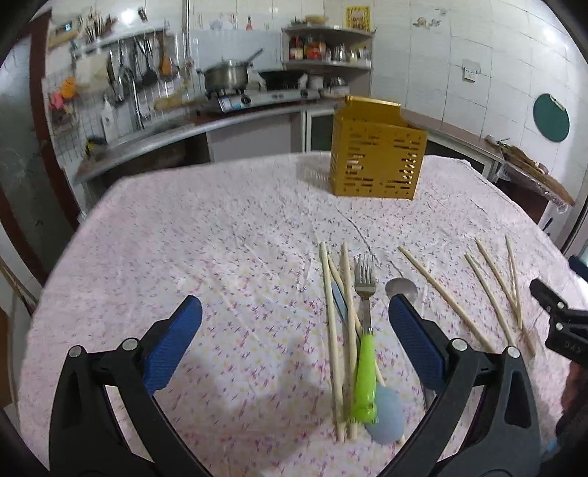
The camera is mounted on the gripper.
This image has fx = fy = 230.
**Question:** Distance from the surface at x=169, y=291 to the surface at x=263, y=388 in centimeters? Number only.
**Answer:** 15

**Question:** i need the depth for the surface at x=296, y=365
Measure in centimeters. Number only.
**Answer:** 17

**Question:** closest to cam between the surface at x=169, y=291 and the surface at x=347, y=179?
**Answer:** surface at x=169, y=291

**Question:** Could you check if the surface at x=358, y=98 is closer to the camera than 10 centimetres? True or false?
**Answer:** False

